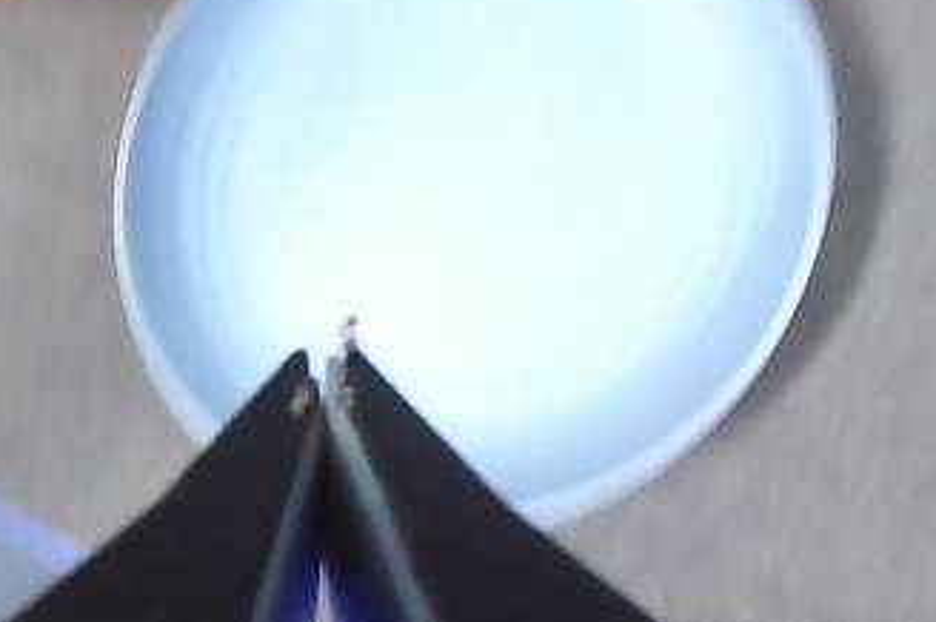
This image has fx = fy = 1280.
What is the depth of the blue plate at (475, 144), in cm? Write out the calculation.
Physical size ~ 20.1 cm
Opposite edges: (145, 71), (824, 237)
Size in the image = sqrt((824 - 145)**2 + (237 - 71)**2) = 699 px
Depth = focal length * physical size / size in the image = 1280 * 20.1 / 699 = 36.8 cm
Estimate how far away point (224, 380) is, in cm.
37.3
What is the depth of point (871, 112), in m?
0.33
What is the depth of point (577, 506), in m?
0.32
